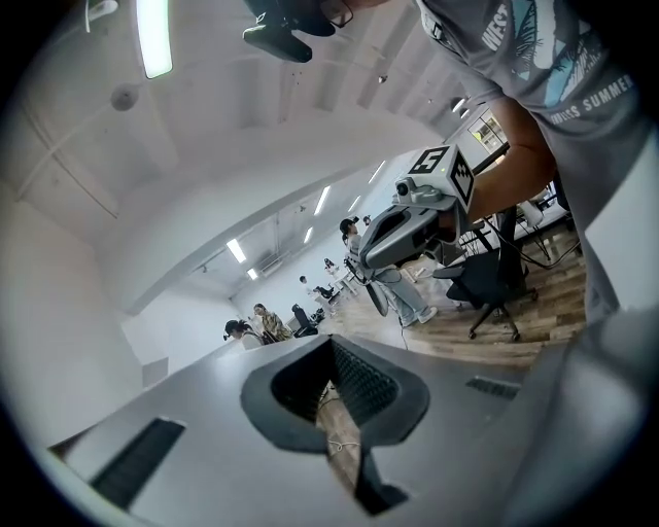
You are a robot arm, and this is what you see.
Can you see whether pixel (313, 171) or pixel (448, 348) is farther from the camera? Pixel (313, 171).
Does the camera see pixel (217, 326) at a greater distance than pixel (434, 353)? Yes.
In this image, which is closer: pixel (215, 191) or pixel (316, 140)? Pixel (215, 191).
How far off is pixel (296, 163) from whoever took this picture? About 1.72 m.
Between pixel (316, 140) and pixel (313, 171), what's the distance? About 0.70 m.
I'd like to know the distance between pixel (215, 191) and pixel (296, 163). About 0.99 m.
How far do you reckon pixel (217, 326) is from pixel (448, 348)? About 4.29 m.
